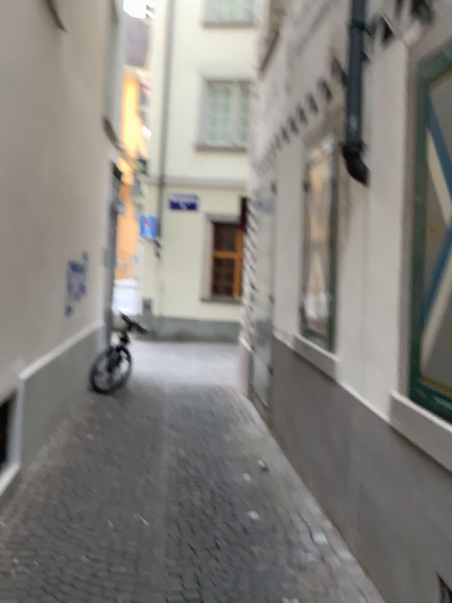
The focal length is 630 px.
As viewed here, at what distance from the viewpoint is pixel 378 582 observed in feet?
10.5

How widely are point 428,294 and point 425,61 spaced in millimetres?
972

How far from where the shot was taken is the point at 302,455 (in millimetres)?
4927

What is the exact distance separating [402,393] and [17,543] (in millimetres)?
2178

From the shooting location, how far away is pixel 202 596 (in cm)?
311

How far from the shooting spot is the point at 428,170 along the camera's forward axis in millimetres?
2632

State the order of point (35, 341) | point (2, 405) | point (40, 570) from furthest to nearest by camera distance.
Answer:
point (35, 341)
point (2, 405)
point (40, 570)

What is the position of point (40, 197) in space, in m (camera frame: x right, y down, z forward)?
(-1.42, -0.80, 4.81)

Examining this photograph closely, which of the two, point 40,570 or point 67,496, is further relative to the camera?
point 67,496

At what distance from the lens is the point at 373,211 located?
3373 mm

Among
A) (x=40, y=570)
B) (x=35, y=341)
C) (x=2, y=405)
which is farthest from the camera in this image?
(x=35, y=341)

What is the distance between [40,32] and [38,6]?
189 millimetres

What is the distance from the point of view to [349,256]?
3883 millimetres

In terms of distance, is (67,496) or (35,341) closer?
(67,496)

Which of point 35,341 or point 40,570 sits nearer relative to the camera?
point 40,570

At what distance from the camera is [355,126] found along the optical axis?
138 inches

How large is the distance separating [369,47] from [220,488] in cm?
313

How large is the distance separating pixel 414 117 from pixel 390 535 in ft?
6.26

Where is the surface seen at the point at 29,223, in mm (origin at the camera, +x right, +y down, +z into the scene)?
(-1405, -557, 4481)

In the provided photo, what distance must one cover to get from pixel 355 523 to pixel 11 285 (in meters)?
2.51

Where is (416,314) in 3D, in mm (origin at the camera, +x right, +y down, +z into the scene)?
(834, 56, 2798)

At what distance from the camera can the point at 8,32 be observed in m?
3.61

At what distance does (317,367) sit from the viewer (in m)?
4.58
